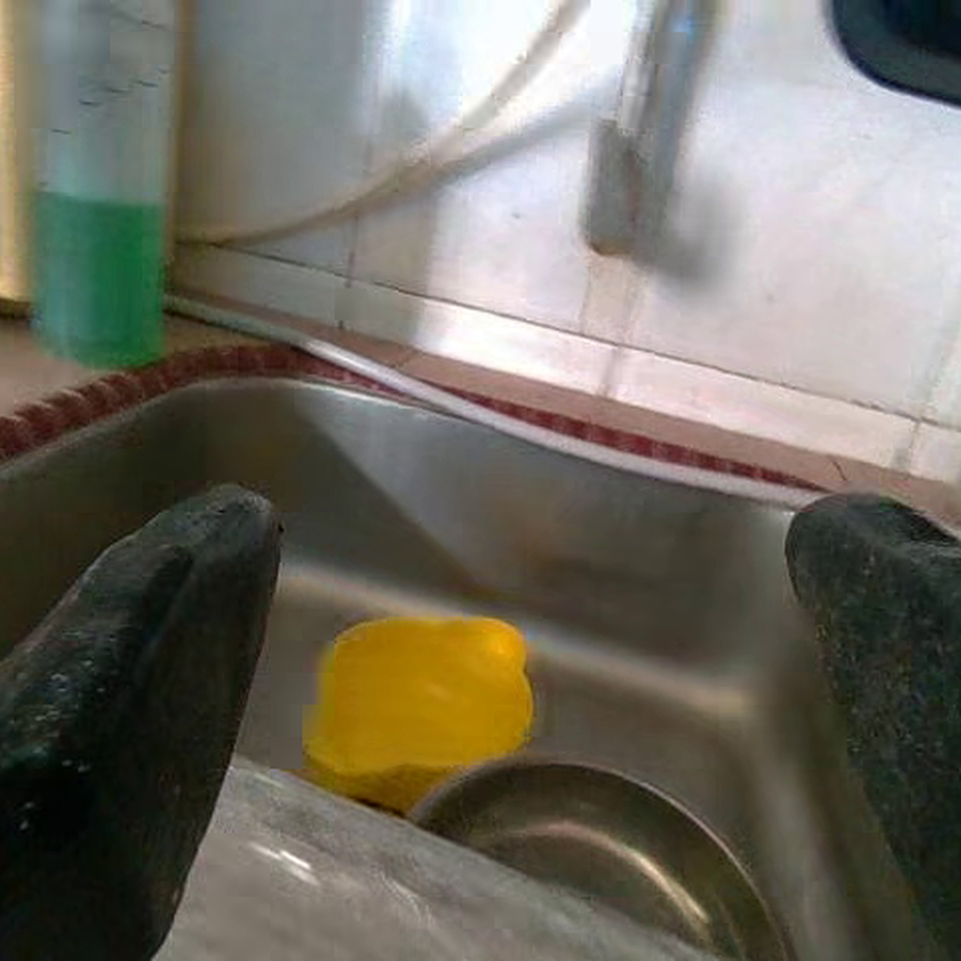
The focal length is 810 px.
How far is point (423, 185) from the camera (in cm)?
50.5
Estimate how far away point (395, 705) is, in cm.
37.9
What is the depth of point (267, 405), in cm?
46.7
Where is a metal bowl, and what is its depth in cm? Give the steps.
Pixel: (585, 851)
Edges: (462, 775), (771, 909)
Size in the image = √((771 - 462)² + (909 - 775)²) = 337 px
True size ≈ 14.0 cm
Distance from the camera = focal length · true size / size in the image = 810 · 14.0 / 337 = 33.6 cm
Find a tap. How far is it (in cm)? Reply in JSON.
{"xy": [637, 141], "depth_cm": 44.9}
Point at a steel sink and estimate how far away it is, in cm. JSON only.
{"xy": [621, 541], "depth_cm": 46.3}
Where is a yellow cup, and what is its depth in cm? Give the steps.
Pixel: (417, 701)
Edges: (305, 715), (533, 715)
Size in the image = 533 - 305 = 228 px
True size ≈ 10.8 cm
Distance from the camera = focal length · true size / size in the image = 810 · 10.8 / 228 = 38.4 cm
